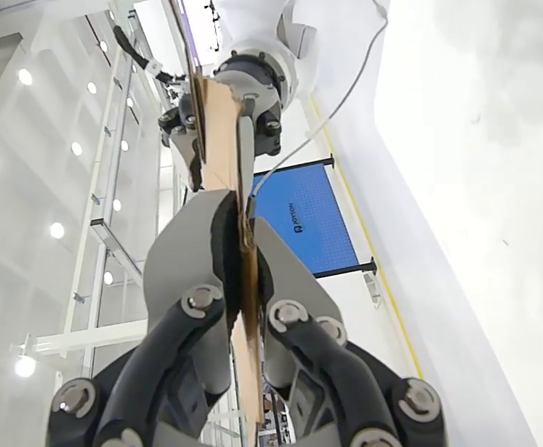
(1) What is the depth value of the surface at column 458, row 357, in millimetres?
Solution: Depth: 1950 mm.
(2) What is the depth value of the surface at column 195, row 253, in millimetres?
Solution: Depth: 105 mm.
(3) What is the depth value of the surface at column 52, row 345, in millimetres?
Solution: Depth: 3203 mm.
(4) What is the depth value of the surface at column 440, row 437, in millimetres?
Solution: Depth: 68 mm.
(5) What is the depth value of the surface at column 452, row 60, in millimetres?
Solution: Depth: 475 mm.
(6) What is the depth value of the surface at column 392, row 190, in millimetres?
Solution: Depth: 2498 mm.
